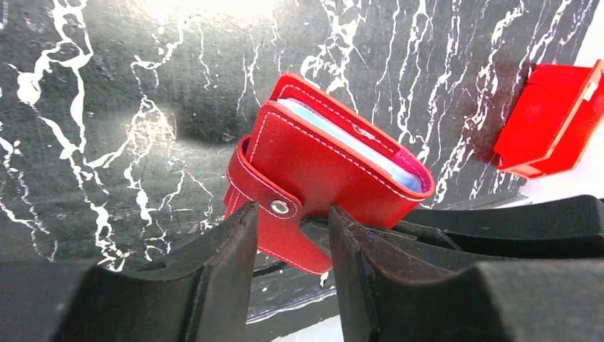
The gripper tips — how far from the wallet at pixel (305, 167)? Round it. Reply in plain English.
My estimate: 3 cm.
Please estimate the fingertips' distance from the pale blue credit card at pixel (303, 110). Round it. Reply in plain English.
5 cm from the fingertips.
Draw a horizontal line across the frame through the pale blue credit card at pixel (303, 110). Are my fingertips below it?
Yes.
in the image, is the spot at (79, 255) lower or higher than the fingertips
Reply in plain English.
The spot at (79, 255) is lower in the image.
